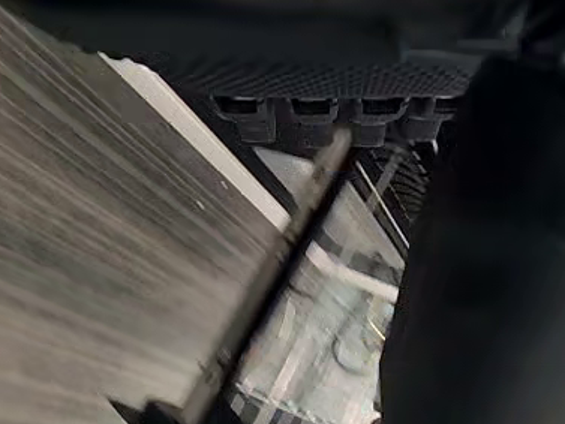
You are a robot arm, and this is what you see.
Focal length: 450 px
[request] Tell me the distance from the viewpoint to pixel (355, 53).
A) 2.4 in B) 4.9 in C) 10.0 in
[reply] A
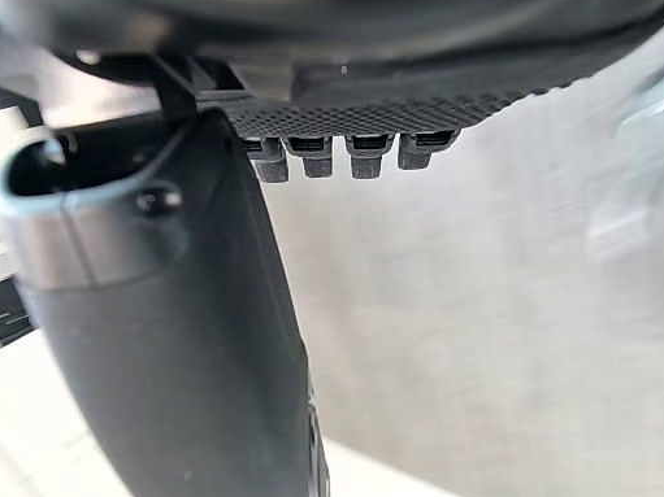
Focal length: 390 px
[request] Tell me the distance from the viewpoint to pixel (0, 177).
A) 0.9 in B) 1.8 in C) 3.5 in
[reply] B
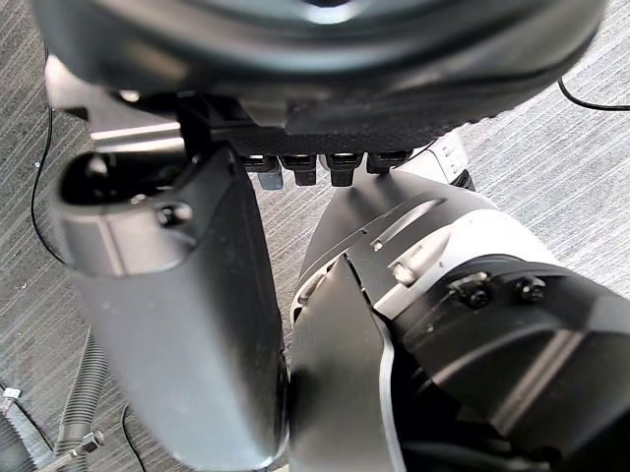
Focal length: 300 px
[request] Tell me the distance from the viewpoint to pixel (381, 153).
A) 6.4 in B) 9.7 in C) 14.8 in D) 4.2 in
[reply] D
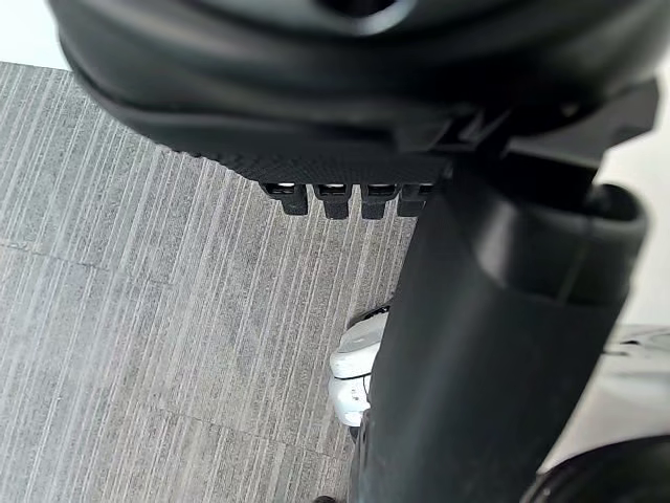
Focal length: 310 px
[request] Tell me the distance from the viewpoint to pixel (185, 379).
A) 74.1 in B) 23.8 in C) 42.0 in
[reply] B
